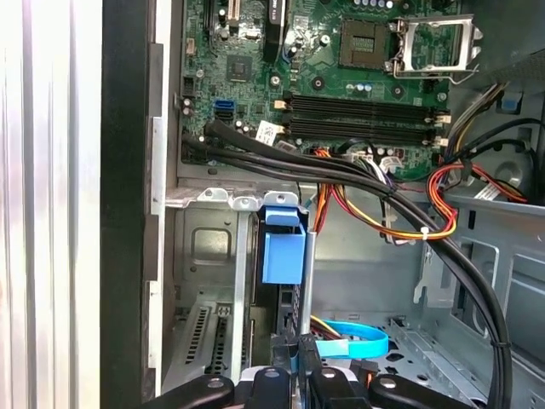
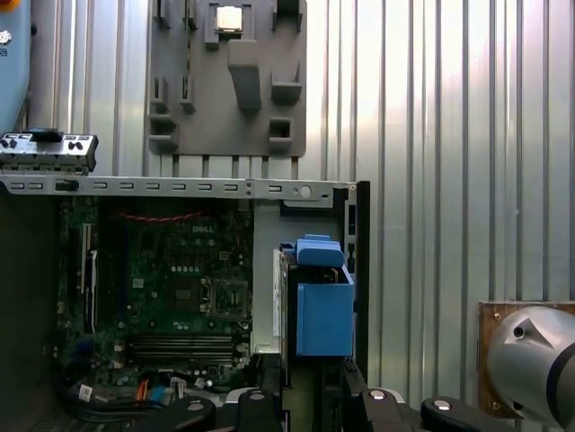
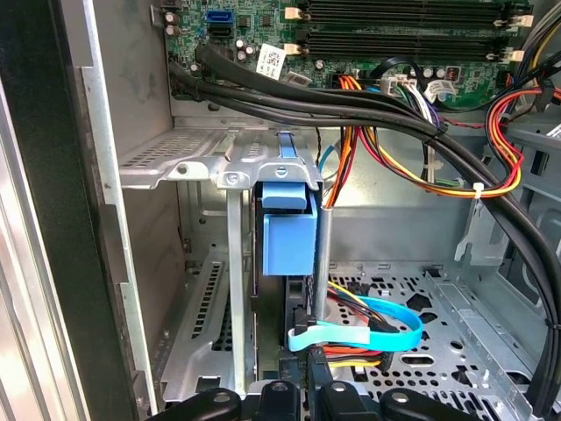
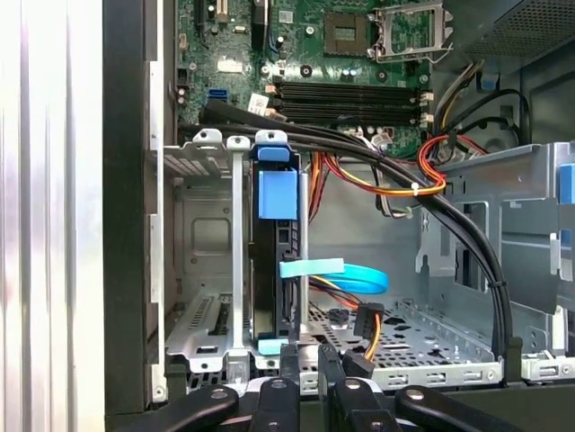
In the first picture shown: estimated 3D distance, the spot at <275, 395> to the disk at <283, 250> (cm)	8.4
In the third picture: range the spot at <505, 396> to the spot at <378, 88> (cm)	20.3
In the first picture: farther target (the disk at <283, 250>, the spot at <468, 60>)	spot at <468, 60>
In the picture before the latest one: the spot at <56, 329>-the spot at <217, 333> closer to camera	spot at <56, 329>
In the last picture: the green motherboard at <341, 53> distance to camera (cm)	33.8
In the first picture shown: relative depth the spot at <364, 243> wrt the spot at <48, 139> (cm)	20.0
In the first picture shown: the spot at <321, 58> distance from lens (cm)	29.9
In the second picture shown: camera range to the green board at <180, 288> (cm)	45.1
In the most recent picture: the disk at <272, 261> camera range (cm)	20.0
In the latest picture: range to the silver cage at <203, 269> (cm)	34.1
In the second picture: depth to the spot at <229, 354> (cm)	45.0
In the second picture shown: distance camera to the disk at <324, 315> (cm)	12.5
